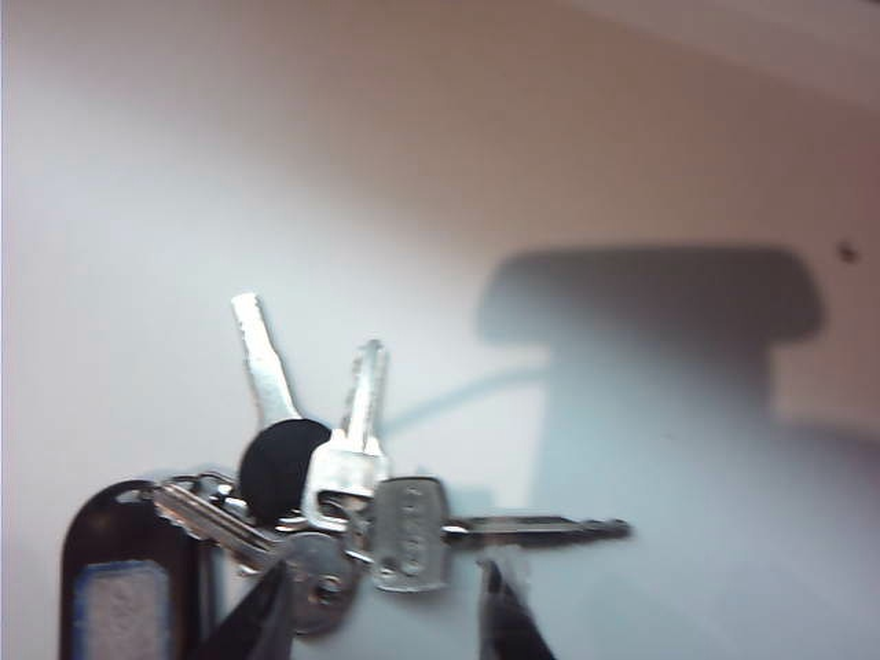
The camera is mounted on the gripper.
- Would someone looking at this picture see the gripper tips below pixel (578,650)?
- No.
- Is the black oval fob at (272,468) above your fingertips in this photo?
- Yes.
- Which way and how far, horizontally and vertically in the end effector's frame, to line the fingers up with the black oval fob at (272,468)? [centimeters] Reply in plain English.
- It's 3.8 cm left and 3.5 cm down in the gripper's frame.
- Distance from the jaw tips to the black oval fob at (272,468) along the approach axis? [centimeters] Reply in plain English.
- Roughly 5.7 cm.
